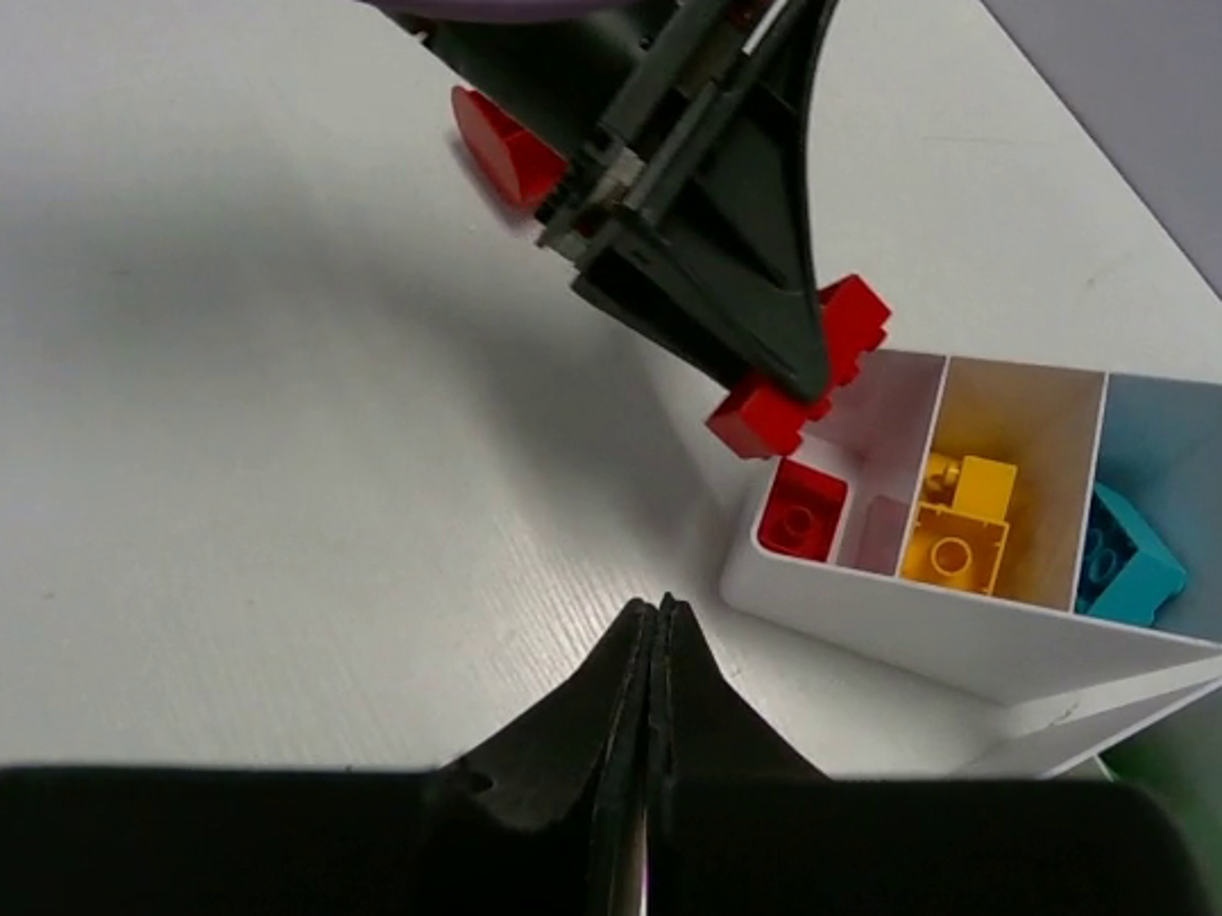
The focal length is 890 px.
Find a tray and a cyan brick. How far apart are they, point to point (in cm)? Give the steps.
Tray: pixel (878, 611), depth ≈ 32.2 cm
Cyan brick: pixel (1127, 552), depth ≈ 31.0 cm
Difference in the image plane ≈ 8.8 cm
Depth difference = 32.2 - 31.0 = 1.2 cm
Straight-line distance = √(difference in the image plane² + depth difference²) = √(8.8² + 1.2²) = 8.9 cm
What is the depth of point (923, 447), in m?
0.313
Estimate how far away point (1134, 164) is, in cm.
49.4
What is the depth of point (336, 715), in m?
0.336
